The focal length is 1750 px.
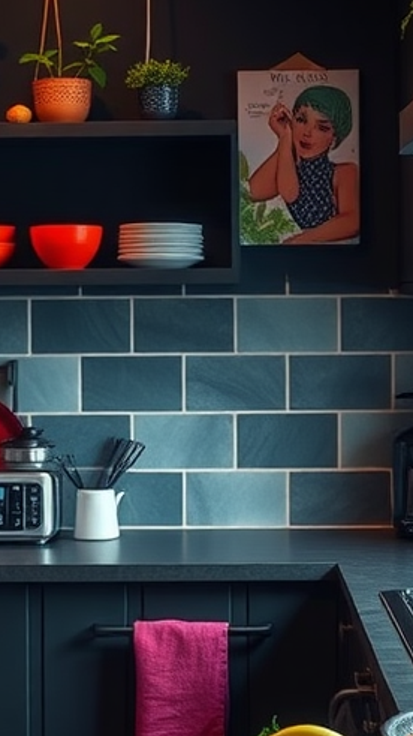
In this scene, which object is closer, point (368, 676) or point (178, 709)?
point (368, 676)

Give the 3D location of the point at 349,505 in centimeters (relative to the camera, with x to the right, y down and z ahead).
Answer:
(36, 34, 439)

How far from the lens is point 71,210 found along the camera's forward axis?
4.38 m

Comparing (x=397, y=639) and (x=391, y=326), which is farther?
(x=391, y=326)

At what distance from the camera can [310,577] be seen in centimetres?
381

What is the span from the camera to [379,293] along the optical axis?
437cm

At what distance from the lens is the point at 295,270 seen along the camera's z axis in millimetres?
4382

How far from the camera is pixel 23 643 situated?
3.87m

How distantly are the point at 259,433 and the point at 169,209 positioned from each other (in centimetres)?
60

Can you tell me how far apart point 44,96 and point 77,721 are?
1.47 m

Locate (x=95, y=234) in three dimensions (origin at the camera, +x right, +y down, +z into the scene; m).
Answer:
(-0.27, -0.32, 4.17)

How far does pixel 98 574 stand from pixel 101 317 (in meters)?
0.81

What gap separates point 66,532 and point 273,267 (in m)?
0.84

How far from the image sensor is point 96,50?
431 cm

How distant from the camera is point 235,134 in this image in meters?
4.09

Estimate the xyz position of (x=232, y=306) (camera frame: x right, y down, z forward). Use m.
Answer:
(0.07, -0.15, 4.38)

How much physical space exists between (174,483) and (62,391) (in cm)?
36

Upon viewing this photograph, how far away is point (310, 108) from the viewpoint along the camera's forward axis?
14.2 ft

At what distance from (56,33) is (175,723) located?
1.73 meters

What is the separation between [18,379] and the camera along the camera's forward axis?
14.4ft

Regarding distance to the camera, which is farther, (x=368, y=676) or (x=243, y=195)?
(x=243, y=195)
